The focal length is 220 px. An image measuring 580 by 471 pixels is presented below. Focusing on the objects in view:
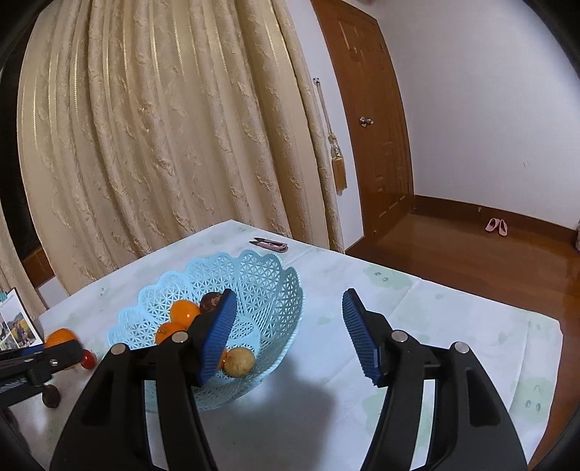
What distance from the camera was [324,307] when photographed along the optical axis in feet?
0.751

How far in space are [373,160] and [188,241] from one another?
55.94 inches

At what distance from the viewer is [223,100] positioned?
66.7 centimetres

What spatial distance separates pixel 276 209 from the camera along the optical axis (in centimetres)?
87.5

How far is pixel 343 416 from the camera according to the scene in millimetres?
116

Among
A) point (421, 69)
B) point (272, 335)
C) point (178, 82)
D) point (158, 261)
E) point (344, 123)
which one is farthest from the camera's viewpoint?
point (421, 69)

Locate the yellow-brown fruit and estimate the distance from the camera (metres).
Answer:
(239, 361), 0.158 metres

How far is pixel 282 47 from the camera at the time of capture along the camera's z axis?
2.282 feet

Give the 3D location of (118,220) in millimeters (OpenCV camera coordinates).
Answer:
(-576, -59, 597)

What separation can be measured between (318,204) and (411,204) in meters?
1.623

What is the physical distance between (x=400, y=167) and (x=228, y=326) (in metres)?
2.088

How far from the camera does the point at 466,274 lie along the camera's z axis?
43.88 inches

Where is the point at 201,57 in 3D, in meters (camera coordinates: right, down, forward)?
(-0.302, -0.633, 0.548)

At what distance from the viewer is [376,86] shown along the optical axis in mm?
1378

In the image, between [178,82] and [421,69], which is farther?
[421,69]

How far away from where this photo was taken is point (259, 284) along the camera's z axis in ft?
0.818

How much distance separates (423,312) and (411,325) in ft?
0.071

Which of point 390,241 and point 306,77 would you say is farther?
point 390,241
